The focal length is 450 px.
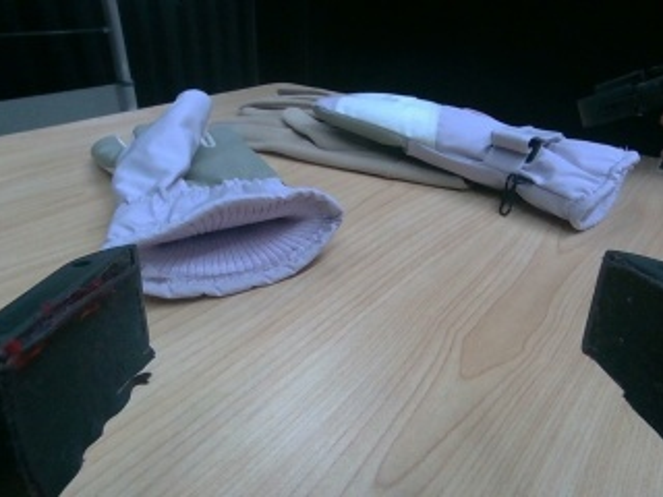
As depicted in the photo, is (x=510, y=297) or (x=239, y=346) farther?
(x=510, y=297)

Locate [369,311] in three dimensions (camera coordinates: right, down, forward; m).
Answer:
(0.018, 0.030, 0.212)

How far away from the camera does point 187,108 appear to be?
31.0 centimetres

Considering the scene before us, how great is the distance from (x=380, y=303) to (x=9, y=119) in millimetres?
1413

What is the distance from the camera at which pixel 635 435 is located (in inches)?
6.21

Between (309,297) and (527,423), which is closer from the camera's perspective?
(527,423)

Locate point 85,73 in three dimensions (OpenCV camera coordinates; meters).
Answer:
(-0.693, -0.494, 1.248)

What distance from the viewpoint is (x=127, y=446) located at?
0.480ft

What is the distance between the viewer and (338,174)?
0.358 meters

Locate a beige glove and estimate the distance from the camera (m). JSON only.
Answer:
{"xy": [351, 150], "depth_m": 0.375}

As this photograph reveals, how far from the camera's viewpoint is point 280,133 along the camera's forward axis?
1.337 ft

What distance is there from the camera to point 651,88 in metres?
0.354

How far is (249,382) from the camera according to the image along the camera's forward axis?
172mm

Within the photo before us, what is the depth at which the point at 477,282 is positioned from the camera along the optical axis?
0.235m

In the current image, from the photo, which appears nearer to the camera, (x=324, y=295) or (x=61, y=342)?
(x=61, y=342)

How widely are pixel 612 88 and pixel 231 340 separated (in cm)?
37.6

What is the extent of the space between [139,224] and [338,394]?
12.9 cm

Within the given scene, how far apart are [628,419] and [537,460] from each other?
0.043 m
